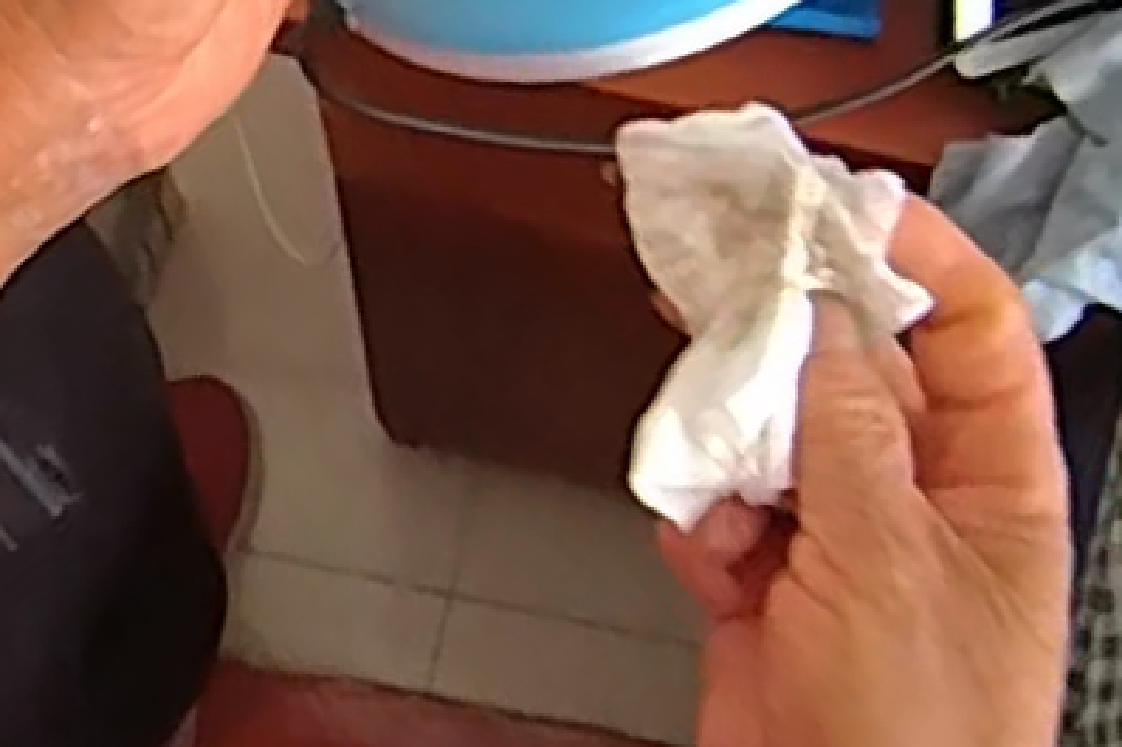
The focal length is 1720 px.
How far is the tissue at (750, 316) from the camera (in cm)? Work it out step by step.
Opposite edges: (766, 104), (766, 506)
Physical size ≈ 7.5 cm
Size in pixels = 506 - 104 = 402 px
Distance from the camera = focal length * physical size / size in pixels = 1720 * 7.5 / 402 = 32.1 cm
